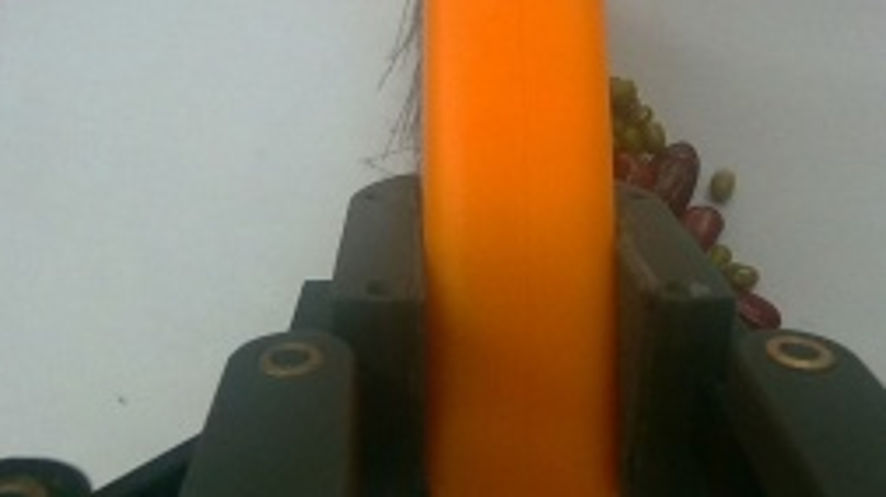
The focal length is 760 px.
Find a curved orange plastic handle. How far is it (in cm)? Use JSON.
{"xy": [520, 190], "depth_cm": 8.8}
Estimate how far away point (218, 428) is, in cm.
6.5
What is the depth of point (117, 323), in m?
0.183
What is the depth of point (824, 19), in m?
0.138
